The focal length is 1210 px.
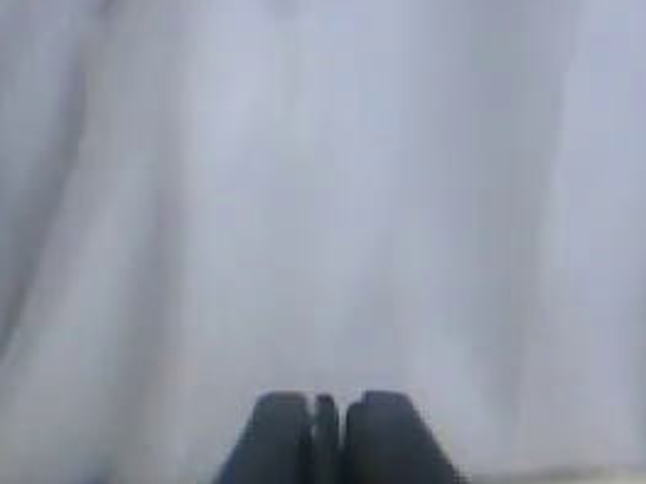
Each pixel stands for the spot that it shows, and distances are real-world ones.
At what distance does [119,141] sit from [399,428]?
1.916 feet

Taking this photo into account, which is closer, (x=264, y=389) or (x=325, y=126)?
(x=325, y=126)

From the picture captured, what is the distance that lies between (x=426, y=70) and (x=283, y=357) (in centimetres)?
19.6

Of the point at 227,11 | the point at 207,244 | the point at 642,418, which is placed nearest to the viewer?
the point at 227,11

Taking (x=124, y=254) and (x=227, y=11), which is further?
(x=124, y=254)

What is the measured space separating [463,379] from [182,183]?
0.215 metres

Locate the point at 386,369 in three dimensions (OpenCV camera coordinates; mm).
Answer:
(39, 79, 744)

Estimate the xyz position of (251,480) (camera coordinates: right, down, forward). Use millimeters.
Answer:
(-6, 19, 96)

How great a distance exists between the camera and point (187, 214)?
0.687 m

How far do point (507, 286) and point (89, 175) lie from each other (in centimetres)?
25.4

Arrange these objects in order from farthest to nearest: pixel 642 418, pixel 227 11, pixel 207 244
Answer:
pixel 642 418
pixel 207 244
pixel 227 11

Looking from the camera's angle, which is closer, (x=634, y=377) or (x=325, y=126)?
(x=325, y=126)

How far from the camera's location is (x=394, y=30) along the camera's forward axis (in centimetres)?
65.5

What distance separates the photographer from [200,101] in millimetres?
658

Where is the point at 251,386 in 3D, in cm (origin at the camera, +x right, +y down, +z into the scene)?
(-4.4, 8.9, 74.3)

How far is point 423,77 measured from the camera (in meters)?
0.670

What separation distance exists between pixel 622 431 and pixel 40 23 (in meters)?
0.432

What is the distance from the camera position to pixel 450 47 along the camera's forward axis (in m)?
0.665

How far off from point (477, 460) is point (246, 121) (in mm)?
269

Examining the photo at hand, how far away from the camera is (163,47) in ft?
2.123

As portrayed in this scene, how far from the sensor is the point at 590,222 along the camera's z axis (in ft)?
2.321

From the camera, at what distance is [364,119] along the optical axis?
2.213 ft

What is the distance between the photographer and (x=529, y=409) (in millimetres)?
756
